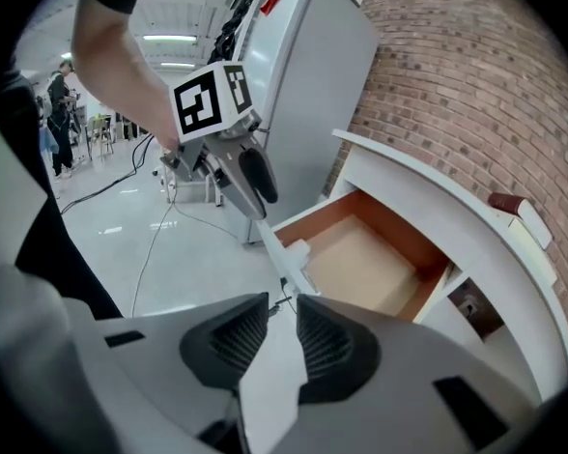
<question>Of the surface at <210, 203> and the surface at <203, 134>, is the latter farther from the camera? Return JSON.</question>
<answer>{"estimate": false}</answer>
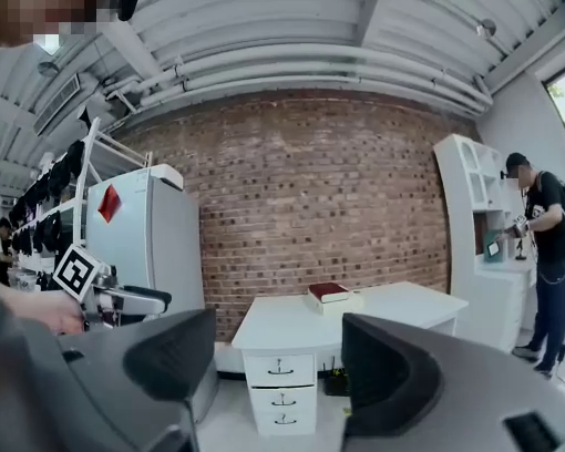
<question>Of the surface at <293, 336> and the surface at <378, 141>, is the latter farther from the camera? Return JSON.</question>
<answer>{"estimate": true}</answer>
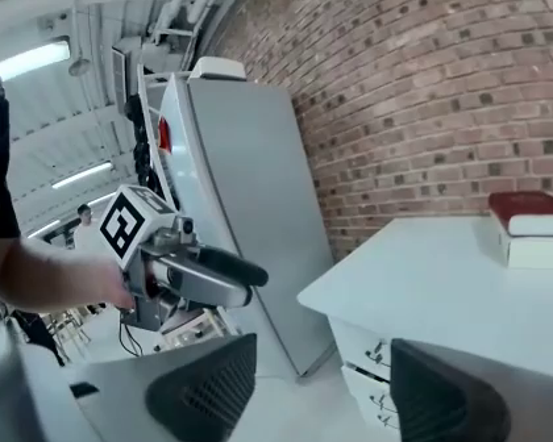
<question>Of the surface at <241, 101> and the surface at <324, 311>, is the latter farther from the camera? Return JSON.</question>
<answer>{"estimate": false}</answer>
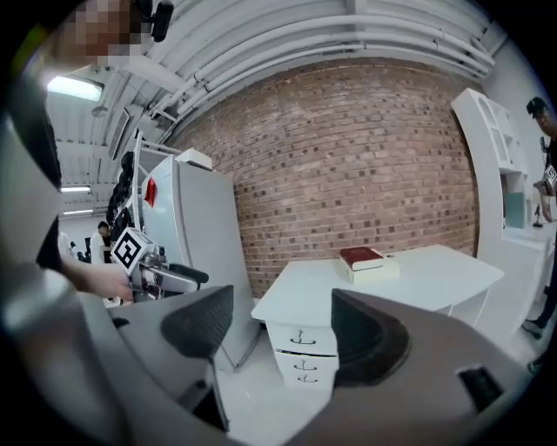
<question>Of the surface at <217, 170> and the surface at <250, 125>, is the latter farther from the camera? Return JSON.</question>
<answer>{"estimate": false}</answer>
